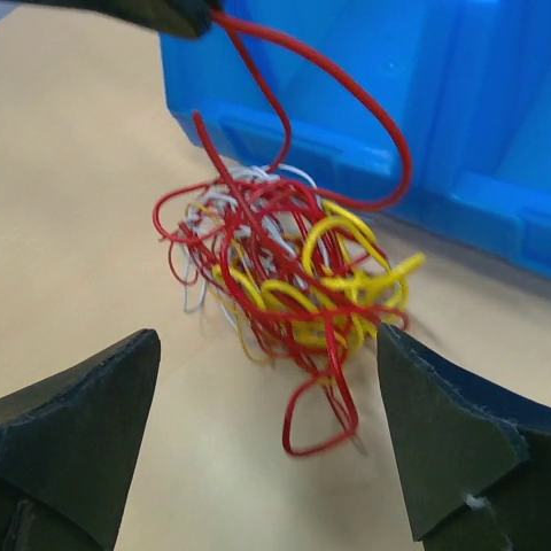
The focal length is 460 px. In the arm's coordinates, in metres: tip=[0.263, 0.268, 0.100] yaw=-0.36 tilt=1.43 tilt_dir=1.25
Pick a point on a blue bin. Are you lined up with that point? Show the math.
Blue bin: pixel (515, 98)
Spot straight below the gripper: (317, 402)
Offset right in the image ≈ 0.112 m
Offset up in the image ≈ 0.121 m
Image right, in the arm's axes = (cos(yaw), sin(yaw)) = (cos(-0.36), sin(-0.36)) = (0.936, -0.352)
Image up, in the arm's axes = (-sin(yaw), cos(yaw)) = (0.352, 0.936)
Move = offset right × image right + offset up × image up = 0.112 × (0.936, -0.352) + 0.121 × (0.352, 0.936) = (0.147, 0.074) m
New position = tip + move = (0.263, 0.268) + (0.147, 0.074) = (0.410, 0.342) m
Distance to move = √(0.147² + 0.074²) = 0.165 m
Lined up (within 0.02 m)? 0.165 ≥ 0.02, so no
